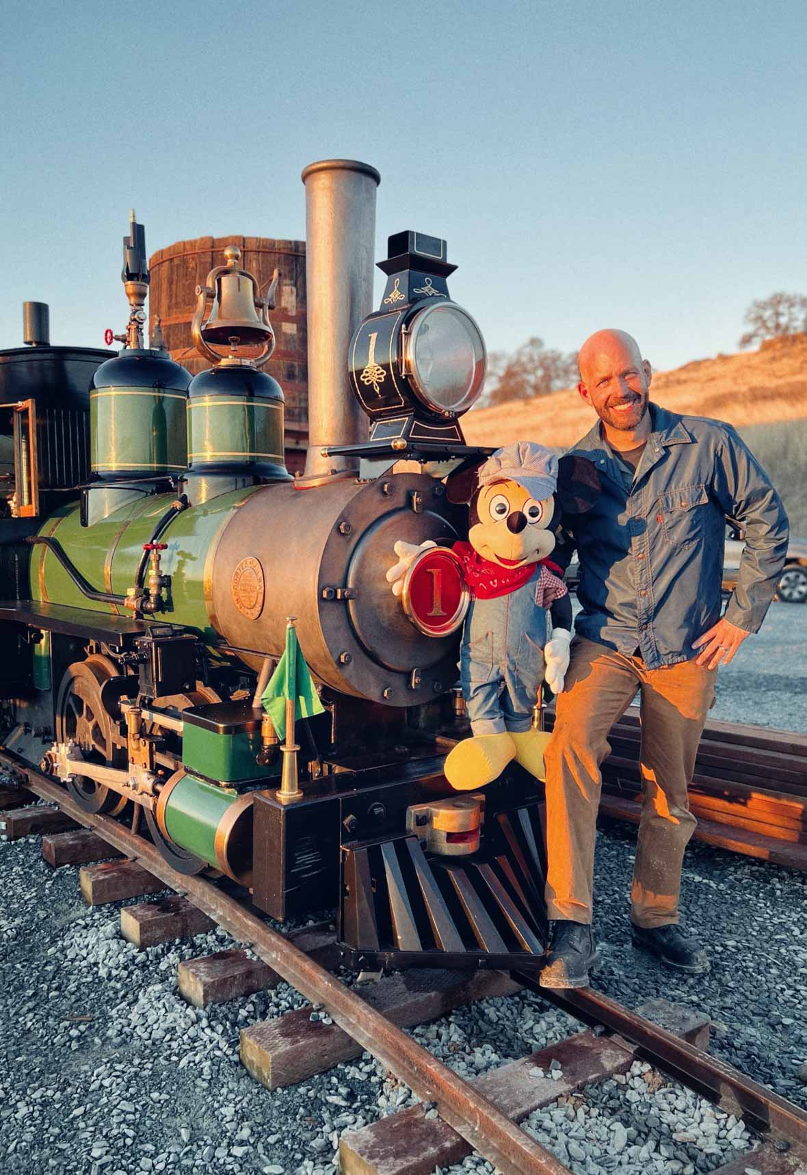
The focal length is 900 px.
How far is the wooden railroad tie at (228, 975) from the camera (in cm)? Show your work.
Edges: (178, 990), (268, 966)
Physical span: about 32.6 cm
Span in the image = sqrt((268 - 178)^2 + (990 - 966)^2) = 93 px
Depth = focal length * physical span / span in the image = 900 * 32.6 / 93 = 315.5 cm
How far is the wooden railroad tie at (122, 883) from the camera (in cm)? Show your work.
Edges: (85, 899), (163, 883)
Physical span: about 35.9 cm
Span in the image = sqrt((163 - 85)^2 + (899 - 883)^2) = 80 px
Depth = focal length * physical span / span in the image = 900 * 35.9 / 80 = 403.9 cm
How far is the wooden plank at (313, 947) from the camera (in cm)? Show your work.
Edges: (287, 938), (337, 938)
Physical span: about 18.0 cm
Span in the image = 337 - 287 = 50 px
Depth = focal length * physical span / span in the image = 900 * 18.0 / 50 = 324.0 cm
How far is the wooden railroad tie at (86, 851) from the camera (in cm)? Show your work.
Edges: (44, 860), (114, 849)
Physical span: about 35.6 cm
Span in the image = sqrt((114 - 44)^2 + (860 - 849)^2) = 71 px
Depth = focal length * physical span / span in the image = 900 * 35.6 / 71 = 451.3 cm
